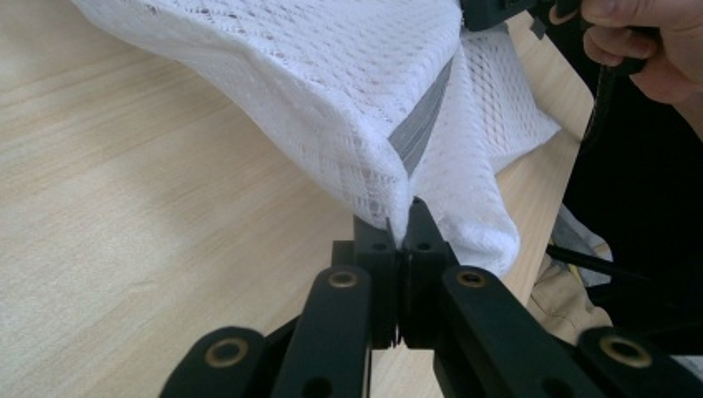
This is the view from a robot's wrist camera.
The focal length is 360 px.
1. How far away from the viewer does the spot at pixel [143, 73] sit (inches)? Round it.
approx. 6 inches
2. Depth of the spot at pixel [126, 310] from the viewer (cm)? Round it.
approx. 12 centimeters
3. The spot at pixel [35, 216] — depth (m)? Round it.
approx. 0.11 meters
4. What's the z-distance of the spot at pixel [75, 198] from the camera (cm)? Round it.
approx. 12 centimeters
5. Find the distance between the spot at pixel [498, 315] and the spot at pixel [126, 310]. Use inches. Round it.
approx. 5 inches
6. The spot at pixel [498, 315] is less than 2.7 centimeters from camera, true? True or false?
false
